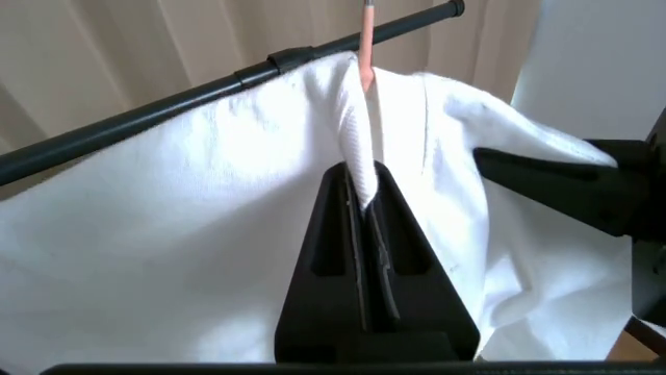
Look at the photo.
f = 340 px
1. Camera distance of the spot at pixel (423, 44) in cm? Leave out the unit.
73.4
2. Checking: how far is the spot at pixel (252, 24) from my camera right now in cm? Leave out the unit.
57.2
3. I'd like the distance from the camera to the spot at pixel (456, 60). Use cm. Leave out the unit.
80.2
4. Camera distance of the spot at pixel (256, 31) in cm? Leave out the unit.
58.1
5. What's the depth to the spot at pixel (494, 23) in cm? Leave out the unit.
79.0
